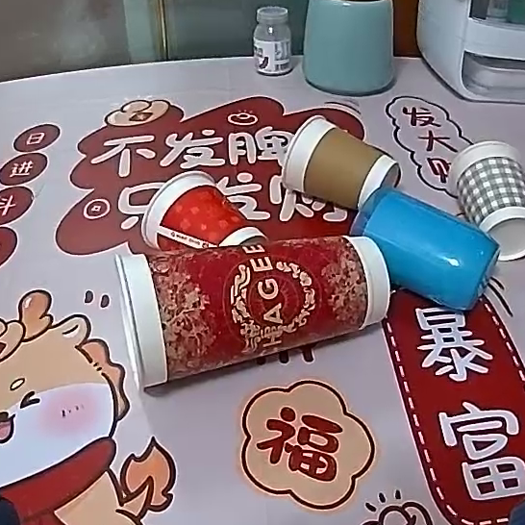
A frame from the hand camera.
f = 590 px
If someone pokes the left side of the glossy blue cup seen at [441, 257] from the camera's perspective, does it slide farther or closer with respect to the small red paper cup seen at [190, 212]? farther
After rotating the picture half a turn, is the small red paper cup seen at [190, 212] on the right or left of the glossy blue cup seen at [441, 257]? right
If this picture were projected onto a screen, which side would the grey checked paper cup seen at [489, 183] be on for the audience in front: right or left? right
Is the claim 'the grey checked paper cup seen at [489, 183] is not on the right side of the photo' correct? no
